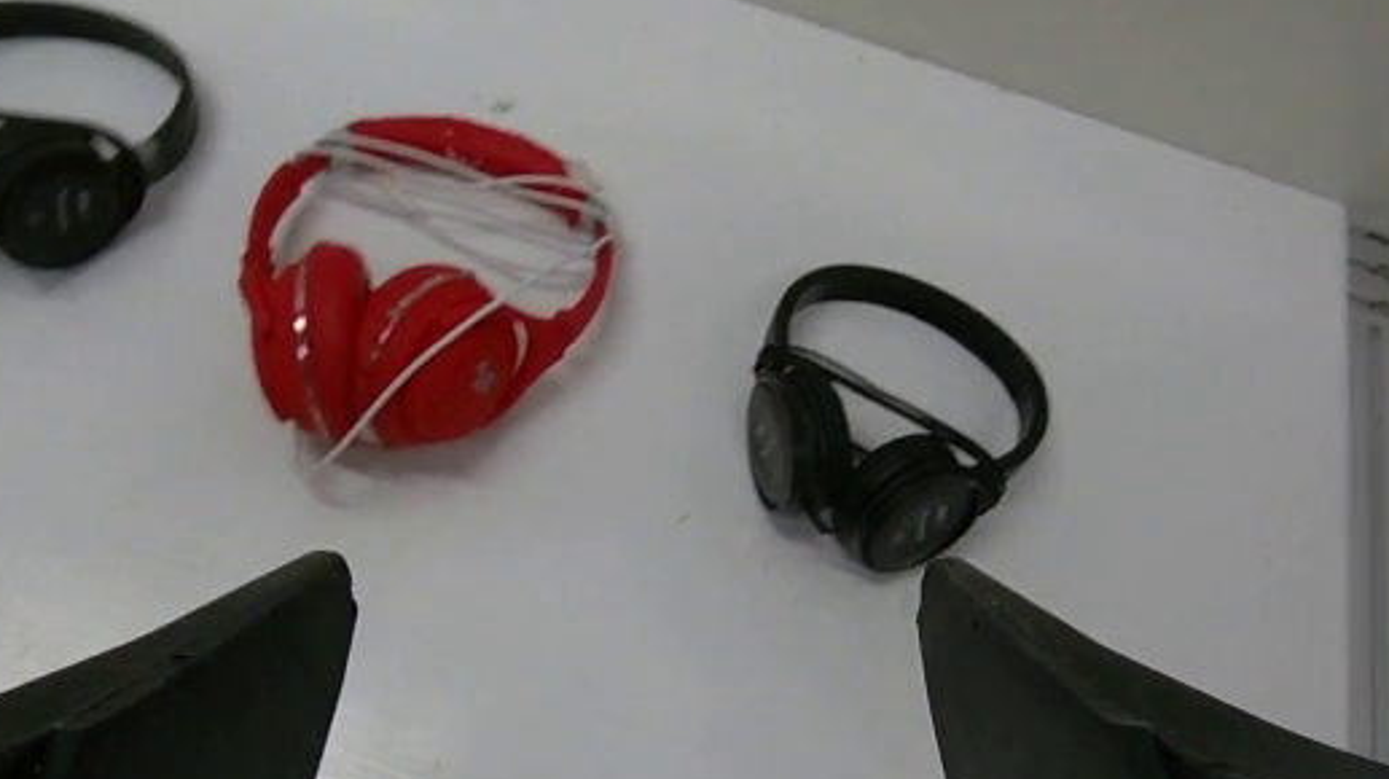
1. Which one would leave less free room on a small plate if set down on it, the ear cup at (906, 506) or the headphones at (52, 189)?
the headphones
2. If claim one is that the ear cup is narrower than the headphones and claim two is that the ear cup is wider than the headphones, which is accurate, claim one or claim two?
claim one
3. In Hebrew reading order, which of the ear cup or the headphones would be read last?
the headphones
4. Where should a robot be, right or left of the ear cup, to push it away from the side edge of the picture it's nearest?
right
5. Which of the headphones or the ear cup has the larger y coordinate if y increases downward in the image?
the ear cup
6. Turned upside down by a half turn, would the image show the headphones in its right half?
yes
